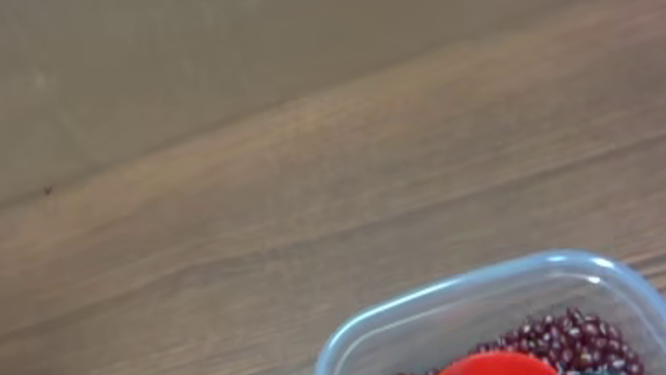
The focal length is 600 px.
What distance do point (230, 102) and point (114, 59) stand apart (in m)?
0.11

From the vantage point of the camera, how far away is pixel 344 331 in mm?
296

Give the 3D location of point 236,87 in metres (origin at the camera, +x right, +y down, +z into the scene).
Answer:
(-0.086, -0.089, 0.523)

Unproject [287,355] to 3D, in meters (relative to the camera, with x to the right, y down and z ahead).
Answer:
(-0.029, 0.107, 0.379)

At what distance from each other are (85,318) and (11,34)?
23.1cm

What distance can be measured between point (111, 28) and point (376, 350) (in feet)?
1.06

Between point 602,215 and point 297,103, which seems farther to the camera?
point 297,103

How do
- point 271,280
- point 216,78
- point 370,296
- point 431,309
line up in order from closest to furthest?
point 431,309
point 370,296
point 271,280
point 216,78

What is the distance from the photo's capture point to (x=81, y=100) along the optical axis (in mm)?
496

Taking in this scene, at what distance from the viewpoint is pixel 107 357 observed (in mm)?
409

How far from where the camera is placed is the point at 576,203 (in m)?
0.40

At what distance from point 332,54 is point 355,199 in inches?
5.64

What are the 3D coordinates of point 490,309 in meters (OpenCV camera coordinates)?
(0.078, 0.061, 0.312)

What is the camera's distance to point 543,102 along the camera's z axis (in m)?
0.47

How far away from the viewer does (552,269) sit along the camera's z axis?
0.30 meters

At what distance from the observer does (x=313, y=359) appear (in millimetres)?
373

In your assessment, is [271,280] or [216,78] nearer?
[271,280]

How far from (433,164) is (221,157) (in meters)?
0.18

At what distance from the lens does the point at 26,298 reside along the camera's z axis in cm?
46.5

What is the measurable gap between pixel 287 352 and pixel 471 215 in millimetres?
153

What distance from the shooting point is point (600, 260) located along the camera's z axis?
28.9 centimetres

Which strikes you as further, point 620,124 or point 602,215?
point 620,124

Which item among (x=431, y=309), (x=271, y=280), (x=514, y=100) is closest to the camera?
(x=431, y=309)
